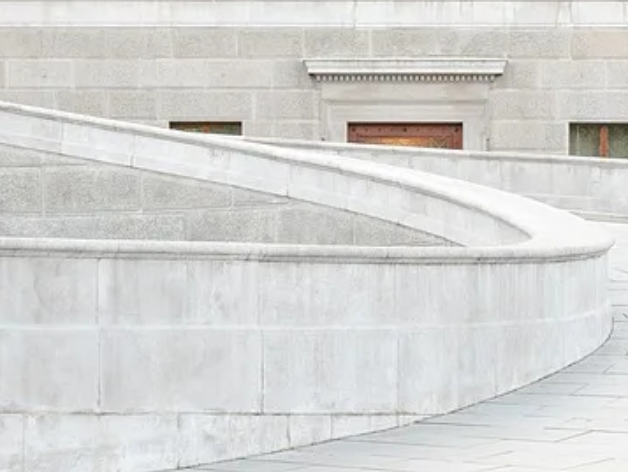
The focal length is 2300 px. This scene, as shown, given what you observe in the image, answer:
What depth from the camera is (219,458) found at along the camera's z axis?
13.9m

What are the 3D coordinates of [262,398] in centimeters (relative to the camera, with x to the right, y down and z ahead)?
(-31, 99, 1411)

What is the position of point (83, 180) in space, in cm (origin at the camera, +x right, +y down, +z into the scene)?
(-272, -65, 2707)

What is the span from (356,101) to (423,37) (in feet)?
5.17

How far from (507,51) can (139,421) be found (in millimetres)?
26624

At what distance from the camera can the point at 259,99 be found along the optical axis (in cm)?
3923

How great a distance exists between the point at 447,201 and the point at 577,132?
17789mm

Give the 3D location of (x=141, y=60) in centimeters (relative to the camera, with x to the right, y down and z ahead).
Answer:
(-294, -298, 3913)

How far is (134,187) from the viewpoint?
88.2 feet

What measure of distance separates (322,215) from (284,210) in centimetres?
65

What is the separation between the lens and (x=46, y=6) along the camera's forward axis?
39.2 metres

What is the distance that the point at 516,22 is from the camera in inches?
1556

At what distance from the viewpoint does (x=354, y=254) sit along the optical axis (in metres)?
14.3

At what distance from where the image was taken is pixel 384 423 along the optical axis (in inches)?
579

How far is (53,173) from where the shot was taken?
27.2 meters

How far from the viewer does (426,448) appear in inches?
553
